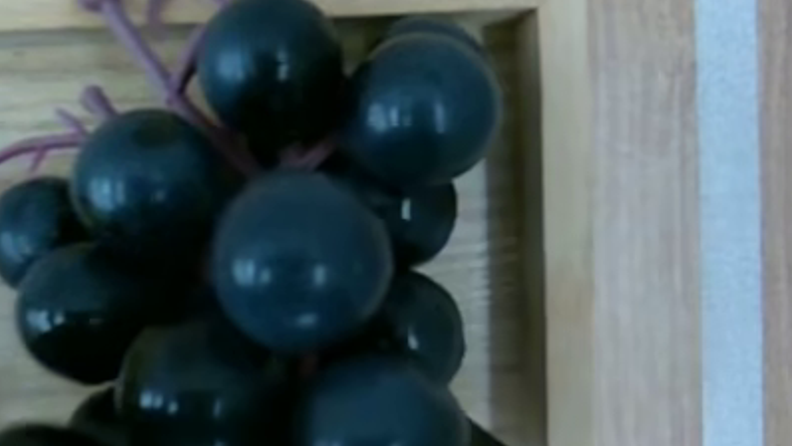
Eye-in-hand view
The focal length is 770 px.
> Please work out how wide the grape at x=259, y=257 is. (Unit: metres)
0.020 m.
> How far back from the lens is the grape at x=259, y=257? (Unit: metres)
0.080 m.
